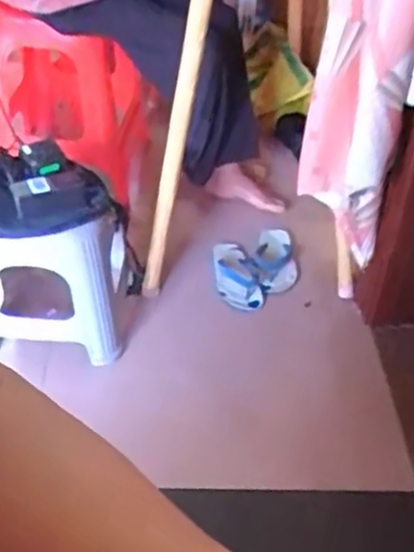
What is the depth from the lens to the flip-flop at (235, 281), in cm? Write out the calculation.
Opposite edges: (221, 243), (248, 312)
True span across the view ~ 18.2 cm
Span in the image = sqrt((248 - 221)**2 + (312 - 243)**2) = 74 px
Focal length ~ 700 px
Depth = focal length * true span / span in the image = 700 * 18.2 / 74 = 172.2 cm
